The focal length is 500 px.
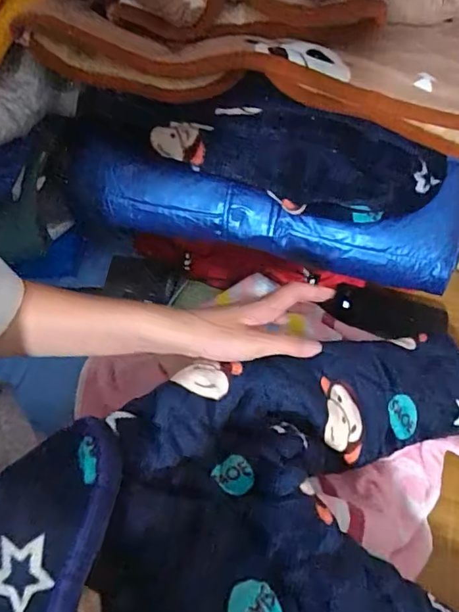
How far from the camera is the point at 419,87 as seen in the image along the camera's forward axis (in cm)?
42.8

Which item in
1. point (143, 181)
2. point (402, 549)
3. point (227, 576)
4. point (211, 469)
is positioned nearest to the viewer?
point (227, 576)

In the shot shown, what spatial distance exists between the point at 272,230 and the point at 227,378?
203 mm

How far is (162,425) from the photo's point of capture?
397mm

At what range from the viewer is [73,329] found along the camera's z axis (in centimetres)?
42.2

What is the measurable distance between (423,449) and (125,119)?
506 mm

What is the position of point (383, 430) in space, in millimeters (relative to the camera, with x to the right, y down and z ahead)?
(167, 135, 542)

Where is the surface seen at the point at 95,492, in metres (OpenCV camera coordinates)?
(-0.079, 0.109, 0.309)

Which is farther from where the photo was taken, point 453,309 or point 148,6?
point 453,309

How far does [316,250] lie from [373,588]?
327mm

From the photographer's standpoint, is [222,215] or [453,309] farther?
[453,309]

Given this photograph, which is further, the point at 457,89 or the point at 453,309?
the point at 453,309

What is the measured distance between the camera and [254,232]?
572mm

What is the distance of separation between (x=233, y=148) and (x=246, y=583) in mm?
404

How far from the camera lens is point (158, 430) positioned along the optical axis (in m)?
0.394

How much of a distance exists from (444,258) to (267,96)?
267 millimetres

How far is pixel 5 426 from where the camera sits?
44.0 cm

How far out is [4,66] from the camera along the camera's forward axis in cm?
49.7

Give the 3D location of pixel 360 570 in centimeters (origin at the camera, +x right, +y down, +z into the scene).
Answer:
(10.0, 20.0, 38.9)

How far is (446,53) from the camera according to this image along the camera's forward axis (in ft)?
1.519

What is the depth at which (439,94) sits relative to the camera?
16.97 inches

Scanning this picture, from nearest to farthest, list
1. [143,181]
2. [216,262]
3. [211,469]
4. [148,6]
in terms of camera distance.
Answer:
[211,469]
[148,6]
[143,181]
[216,262]

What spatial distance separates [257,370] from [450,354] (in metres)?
0.279
